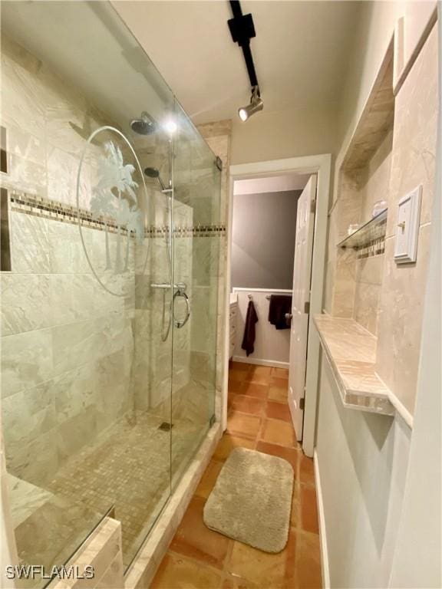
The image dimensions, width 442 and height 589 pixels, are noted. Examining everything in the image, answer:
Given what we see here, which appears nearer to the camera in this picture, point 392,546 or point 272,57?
point 392,546

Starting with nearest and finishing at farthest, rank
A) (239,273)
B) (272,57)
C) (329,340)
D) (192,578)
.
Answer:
(329,340)
(192,578)
(272,57)
(239,273)

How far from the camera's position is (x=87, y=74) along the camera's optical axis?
1.32 m

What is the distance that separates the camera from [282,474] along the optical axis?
62.5 inches

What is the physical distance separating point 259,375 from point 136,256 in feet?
7.20

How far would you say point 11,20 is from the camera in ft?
3.18

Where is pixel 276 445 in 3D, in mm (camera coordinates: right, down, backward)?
(445, 1211, -1861)

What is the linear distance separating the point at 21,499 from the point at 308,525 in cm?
140

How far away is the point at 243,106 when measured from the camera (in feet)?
5.40

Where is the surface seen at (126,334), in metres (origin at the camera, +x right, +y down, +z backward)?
(-0.77, 0.33, -1.91)

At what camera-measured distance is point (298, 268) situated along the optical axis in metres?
2.08

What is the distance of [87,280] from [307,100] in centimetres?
190

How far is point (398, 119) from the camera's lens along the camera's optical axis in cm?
52

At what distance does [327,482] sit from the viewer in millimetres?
1199

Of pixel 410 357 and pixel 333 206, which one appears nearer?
pixel 410 357

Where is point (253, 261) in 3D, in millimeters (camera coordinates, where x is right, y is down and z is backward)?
(486, -486, -3473)

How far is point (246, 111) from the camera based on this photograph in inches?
53.4

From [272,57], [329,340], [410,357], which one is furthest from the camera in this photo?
[272,57]

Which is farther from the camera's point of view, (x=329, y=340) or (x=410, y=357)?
(x=329, y=340)

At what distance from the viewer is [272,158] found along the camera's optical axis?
5.63 ft

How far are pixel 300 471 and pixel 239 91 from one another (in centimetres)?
260

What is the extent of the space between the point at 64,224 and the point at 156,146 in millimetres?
836

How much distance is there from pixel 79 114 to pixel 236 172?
1.05m
